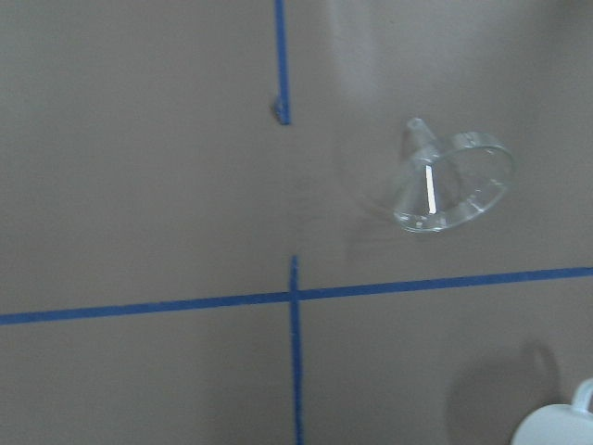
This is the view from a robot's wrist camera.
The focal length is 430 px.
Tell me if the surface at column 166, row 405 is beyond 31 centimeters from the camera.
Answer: yes
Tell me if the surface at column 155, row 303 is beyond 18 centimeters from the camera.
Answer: yes
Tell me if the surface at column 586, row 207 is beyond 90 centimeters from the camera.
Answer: no
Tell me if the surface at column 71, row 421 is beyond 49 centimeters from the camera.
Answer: no
